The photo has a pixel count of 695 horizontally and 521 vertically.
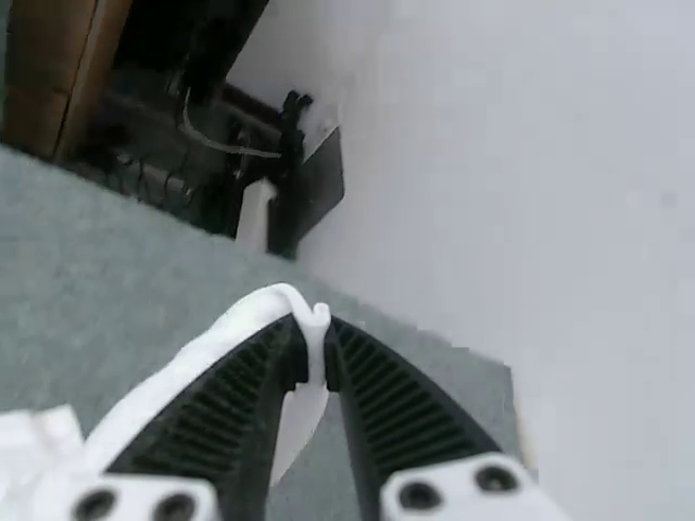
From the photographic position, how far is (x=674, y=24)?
23.15 inches

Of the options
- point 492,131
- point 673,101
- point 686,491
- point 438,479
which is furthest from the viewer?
point 492,131

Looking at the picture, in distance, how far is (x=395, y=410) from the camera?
92 millimetres

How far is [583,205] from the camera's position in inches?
23.35

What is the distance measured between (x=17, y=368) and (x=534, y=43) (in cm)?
79.6

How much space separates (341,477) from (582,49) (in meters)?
0.65

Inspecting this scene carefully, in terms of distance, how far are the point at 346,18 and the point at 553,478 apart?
1267 mm

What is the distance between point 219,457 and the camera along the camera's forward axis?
81 mm

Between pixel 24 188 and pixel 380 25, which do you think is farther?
pixel 380 25

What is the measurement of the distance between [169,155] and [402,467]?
4.902 feet

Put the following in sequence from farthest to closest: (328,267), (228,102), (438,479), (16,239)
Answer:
1. (228,102)
2. (328,267)
3. (16,239)
4. (438,479)

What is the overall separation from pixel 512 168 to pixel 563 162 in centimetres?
7.9

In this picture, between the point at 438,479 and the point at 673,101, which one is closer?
the point at 438,479

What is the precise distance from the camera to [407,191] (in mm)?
894

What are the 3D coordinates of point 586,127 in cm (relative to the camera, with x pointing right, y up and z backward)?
(31.3, 16.4, -63.5)

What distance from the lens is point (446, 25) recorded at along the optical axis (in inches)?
39.84

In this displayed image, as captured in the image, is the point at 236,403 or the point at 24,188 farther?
the point at 24,188

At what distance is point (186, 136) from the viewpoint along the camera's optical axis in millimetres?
1522

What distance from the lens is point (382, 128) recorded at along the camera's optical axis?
1.06 meters

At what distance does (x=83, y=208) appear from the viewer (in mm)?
366

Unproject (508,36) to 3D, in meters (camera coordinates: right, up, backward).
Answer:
(0.281, 0.369, -0.836)

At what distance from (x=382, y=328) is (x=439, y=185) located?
0.41 m

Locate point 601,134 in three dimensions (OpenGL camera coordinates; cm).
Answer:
(32.0, 15.0, -61.3)
